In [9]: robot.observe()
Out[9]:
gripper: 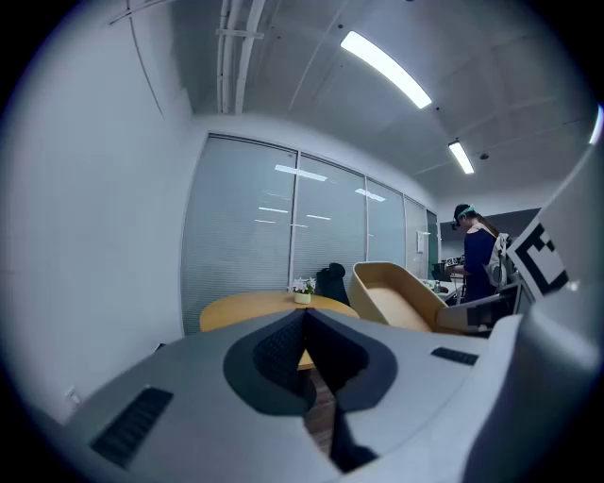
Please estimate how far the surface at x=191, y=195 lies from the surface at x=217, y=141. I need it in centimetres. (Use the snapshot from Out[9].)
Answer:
64.8
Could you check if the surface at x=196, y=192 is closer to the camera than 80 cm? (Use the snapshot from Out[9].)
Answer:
No.
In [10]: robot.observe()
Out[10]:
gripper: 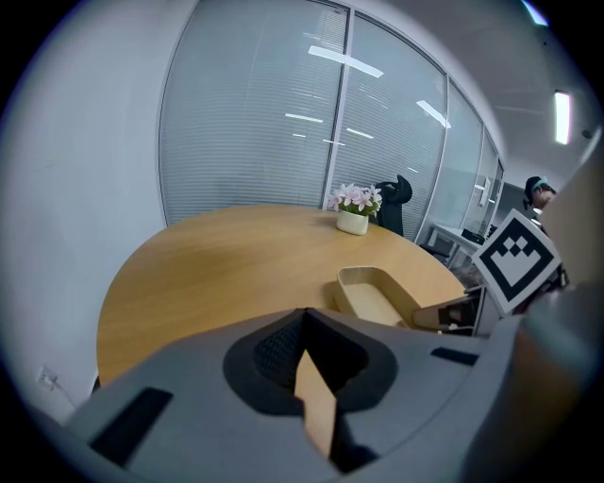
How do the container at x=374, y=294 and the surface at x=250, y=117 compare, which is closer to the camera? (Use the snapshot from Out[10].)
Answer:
container at x=374, y=294
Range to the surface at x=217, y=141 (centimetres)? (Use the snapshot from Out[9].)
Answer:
118.9
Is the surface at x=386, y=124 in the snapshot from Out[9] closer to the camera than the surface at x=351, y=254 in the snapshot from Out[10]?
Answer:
No.
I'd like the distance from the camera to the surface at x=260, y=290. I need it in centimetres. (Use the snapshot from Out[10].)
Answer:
22.6
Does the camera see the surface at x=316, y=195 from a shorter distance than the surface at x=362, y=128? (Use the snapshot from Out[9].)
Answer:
Yes.
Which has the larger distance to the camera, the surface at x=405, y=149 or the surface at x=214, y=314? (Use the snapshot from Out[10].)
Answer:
surface at x=405, y=149
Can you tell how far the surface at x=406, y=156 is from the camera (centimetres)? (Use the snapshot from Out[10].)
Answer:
82.4
